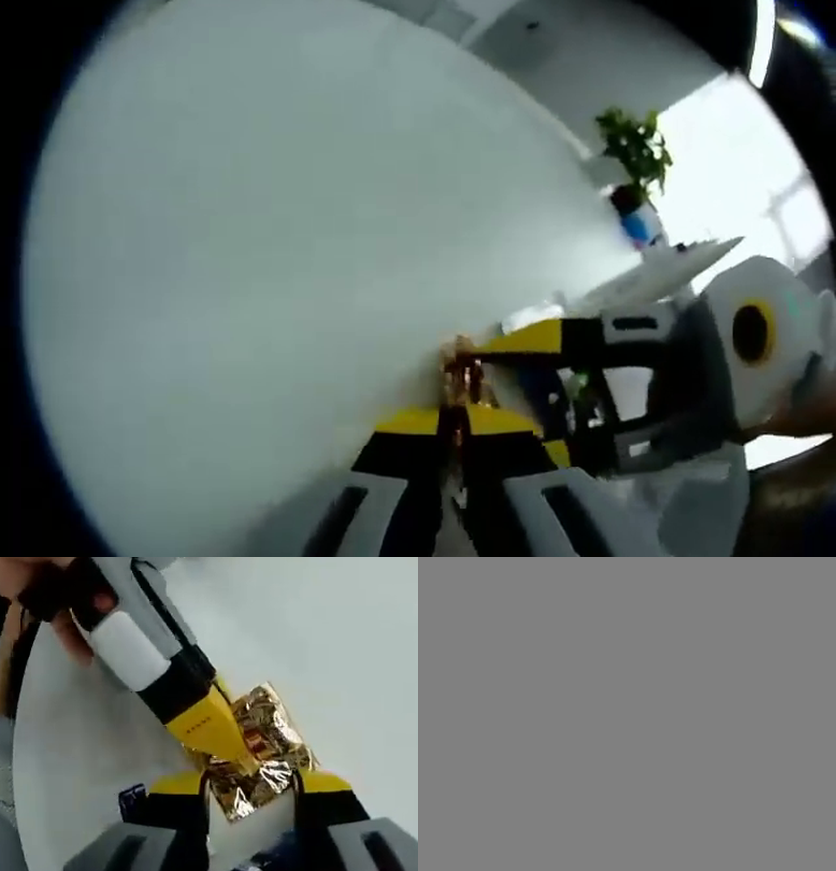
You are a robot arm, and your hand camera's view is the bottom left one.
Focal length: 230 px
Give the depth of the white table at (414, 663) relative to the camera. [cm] 14.6 cm.
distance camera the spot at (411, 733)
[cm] 11.7 cm.
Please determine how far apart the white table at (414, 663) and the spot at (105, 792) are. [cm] 28.1 cm.
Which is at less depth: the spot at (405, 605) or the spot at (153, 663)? The spot at (153, 663).
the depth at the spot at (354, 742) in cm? 12.6 cm.
